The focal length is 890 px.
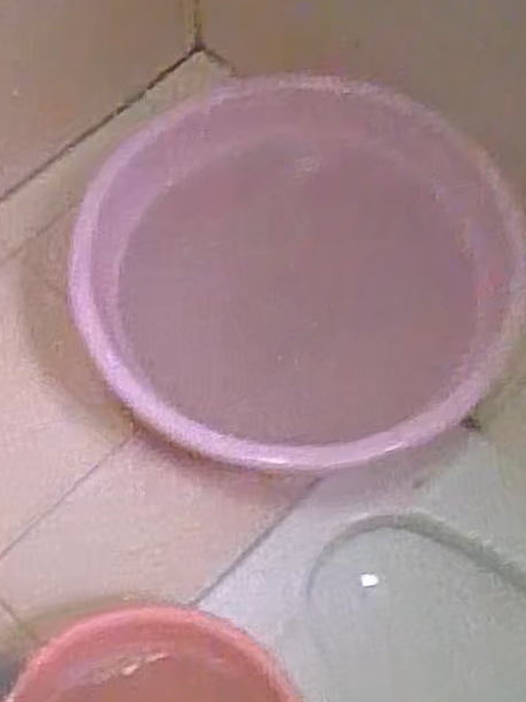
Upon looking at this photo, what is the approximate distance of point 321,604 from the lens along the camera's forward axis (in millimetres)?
986

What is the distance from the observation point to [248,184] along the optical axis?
1.045 metres

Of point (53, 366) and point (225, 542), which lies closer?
point (225, 542)

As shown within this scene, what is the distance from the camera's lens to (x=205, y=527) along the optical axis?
97.9 cm

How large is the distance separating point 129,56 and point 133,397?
95.3 cm

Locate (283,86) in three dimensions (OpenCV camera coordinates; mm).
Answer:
(22, -288, 969)

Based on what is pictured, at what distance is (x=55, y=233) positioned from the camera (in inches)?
44.28

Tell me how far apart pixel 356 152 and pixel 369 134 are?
0.027 meters

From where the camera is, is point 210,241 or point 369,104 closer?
point 369,104

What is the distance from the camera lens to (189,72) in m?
1.238

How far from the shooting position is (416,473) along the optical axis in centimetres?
97.0

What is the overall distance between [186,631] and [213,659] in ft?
0.116

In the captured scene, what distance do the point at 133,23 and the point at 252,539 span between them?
0.955 meters

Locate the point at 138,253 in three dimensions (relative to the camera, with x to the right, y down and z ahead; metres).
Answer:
(-0.155, -0.122, 1.101)

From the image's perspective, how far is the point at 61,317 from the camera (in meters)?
1.121

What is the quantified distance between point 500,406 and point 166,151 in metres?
0.479

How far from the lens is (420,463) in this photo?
974mm

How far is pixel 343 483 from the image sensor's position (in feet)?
3.189

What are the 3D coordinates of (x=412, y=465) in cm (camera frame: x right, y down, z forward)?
(16.3, 12.6, 97.4)

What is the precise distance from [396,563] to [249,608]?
0.170 metres

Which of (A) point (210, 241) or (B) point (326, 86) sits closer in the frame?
(B) point (326, 86)
